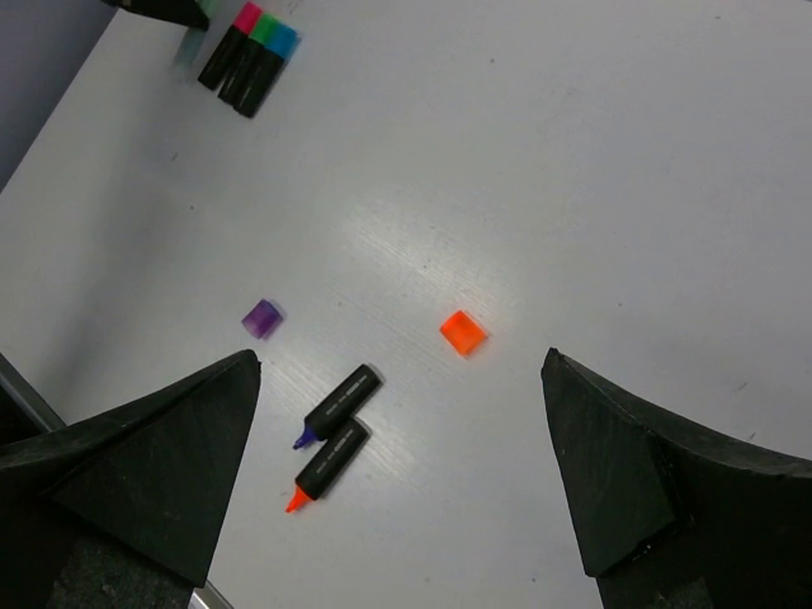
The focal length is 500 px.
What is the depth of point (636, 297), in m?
0.39
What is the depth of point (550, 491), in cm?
38.7
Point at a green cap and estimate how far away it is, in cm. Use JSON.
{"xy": [267, 24], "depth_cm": 54.0}
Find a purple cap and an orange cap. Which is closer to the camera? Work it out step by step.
Purple cap: pixel (263, 317), depth ≈ 47.6 cm
Orange cap: pixel (461, 330), depth ≈ 42.0 cm
Depths: 42.0 < 47.6
Closer: orange cap
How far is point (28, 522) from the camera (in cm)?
6.3
